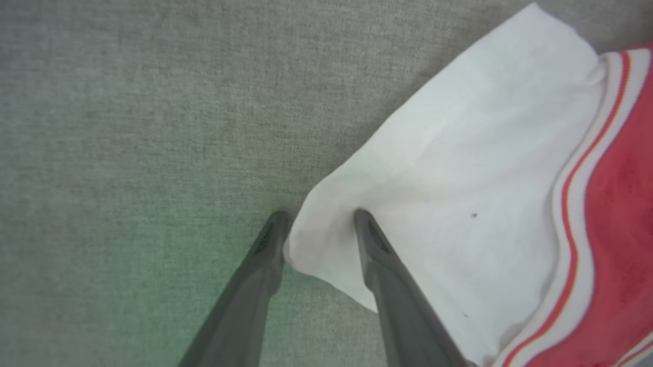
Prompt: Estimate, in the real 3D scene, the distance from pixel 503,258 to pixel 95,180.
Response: 17.1 cm

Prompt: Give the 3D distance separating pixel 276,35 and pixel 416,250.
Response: 10.1 cm

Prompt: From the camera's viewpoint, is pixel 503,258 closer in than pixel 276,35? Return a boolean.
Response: false

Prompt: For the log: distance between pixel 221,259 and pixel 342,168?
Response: 5.7 cm

